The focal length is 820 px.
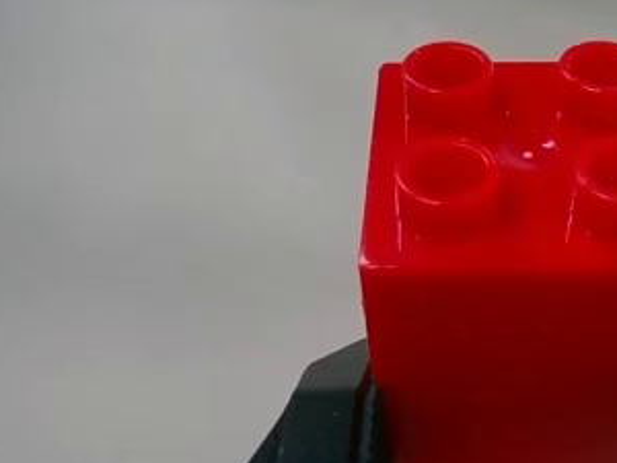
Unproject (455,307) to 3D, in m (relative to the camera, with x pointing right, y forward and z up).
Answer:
(0.013, 0.073, -0.007)

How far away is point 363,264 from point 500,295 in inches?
0.50

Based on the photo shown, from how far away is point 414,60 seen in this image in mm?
86

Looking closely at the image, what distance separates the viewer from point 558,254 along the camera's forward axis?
7.0 centimetres

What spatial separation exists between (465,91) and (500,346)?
2.6 cm

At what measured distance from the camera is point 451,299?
73 millimetres

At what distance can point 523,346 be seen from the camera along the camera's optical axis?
7.5cm

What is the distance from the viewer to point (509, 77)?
9.1cm

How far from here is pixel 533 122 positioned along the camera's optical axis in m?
0.084

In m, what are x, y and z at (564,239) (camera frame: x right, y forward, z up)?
(0.023, 0.071, -0.001)

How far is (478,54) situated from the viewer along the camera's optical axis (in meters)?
0.086

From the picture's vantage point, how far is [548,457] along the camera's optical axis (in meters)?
0.085

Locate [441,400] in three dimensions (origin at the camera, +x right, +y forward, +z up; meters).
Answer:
(0.014, 0.081, -0.017)

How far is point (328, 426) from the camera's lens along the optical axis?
2.89 inches
